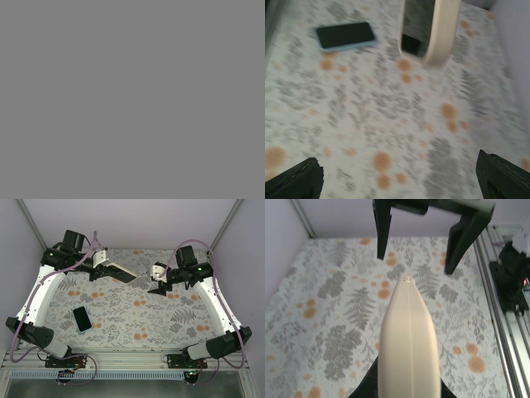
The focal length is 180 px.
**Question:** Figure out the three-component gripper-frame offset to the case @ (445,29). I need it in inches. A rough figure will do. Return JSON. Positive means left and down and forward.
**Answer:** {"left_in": -1, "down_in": -3, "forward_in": 1}

